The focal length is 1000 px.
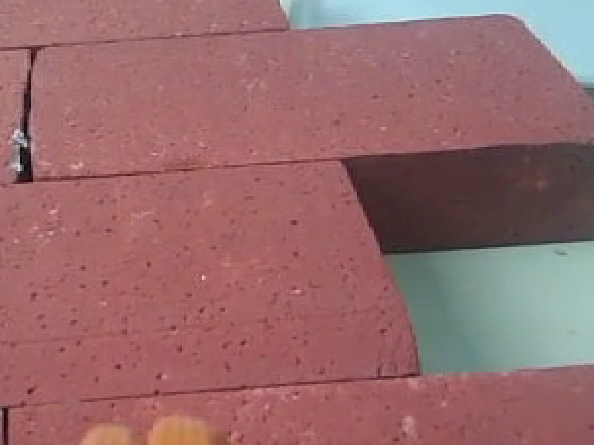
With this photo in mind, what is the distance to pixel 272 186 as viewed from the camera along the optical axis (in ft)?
1.246

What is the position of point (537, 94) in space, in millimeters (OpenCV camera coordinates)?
(99, -53, 441)

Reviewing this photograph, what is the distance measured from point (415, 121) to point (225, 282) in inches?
5.09

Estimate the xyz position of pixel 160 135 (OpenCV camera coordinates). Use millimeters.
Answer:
(-56, -36, 409)

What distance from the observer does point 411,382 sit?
29.9 centimetres

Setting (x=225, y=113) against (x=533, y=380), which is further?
(x=225, y=113)

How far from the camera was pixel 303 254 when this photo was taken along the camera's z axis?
34.7 centimetres

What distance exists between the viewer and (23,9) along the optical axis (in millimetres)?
504

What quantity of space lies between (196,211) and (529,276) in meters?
0.143

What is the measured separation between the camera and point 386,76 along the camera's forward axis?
1.484ft

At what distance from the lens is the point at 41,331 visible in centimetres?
31.0

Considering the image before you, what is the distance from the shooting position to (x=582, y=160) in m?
0.417

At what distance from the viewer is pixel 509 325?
399 mm

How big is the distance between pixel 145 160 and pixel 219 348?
0.368ft

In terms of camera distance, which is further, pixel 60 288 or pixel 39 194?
pixel 39 194

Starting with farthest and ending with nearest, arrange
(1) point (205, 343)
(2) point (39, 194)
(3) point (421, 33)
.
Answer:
(3) point (421, 33)
(2) point (39, 194)
(1) point (205, 343)

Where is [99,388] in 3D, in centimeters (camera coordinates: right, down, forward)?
(-5.8, 4.9, 29.1)

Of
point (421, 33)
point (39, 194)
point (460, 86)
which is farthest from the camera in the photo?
point (421, 33)

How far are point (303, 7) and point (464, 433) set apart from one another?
1.287ft

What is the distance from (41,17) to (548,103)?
0.803 ft

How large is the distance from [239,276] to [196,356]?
0.135 feet

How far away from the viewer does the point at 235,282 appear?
0.333m

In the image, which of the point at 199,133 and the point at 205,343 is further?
the point at 199,133
